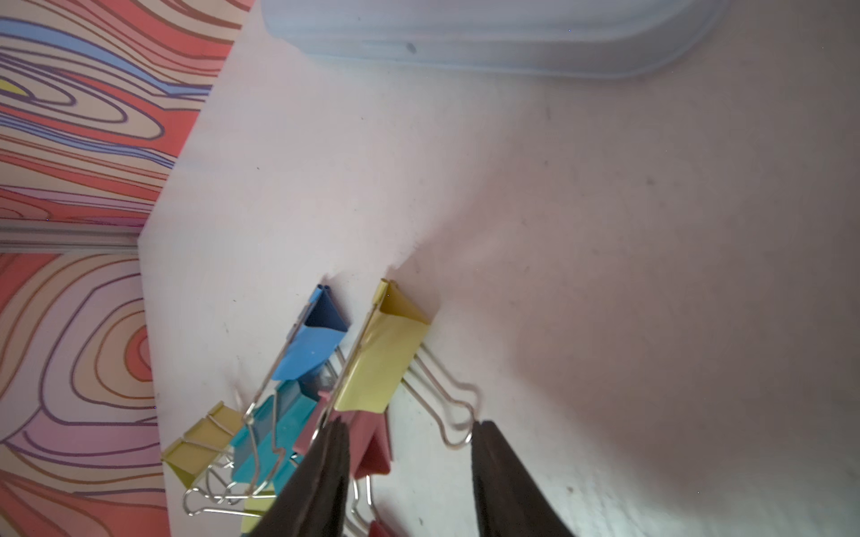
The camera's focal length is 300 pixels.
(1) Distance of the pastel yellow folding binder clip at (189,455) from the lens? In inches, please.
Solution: 8.6
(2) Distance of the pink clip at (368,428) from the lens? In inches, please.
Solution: 5.8
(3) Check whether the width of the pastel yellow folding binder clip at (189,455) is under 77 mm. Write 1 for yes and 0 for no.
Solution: 1
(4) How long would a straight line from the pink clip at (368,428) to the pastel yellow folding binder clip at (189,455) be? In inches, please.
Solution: 6.6
